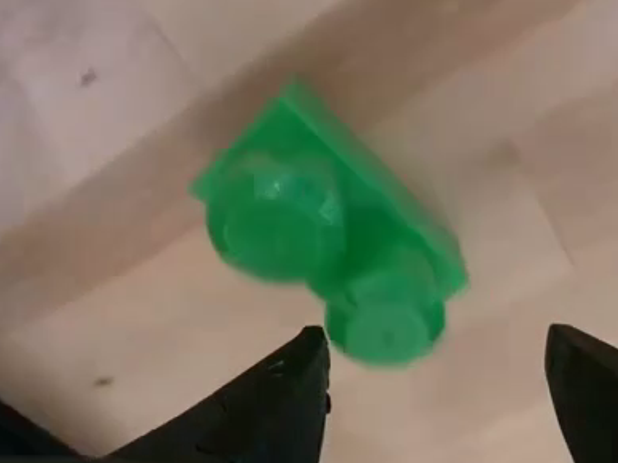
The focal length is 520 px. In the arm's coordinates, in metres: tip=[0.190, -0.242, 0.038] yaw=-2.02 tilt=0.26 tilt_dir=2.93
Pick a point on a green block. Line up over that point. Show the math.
Green block: at (320, 224)
Where the gripper would land: (428, 321)
Error right in the image ~ -0.023 m
Error up in the image ~ 0.024 m
Image right, in the arm's axes = (cos(yaw), sin(yaw)) = (cos(-2.02), sin(-2.02)) = (-0.434, -0.901)
Image up, in the arm's axes = (-sin(yaw), cos(yaw)) = (0.901, -0.434)
Move = error right * image right + error up * image up = -0.023 * (-0.434, -0.901) + 0.024 * (0.901, -0.434) = (0.032, 0.010) m
Goal = tip + move = (0.190, -0.242) + (0.032, 0.010) = (0.222, -0.232) m
Length of the move = sqrt(0.032**2 + 0.010**2) = 0.034 m
Lined up before the move (within 0.02 m)? 0.034 >= 0.02, so no
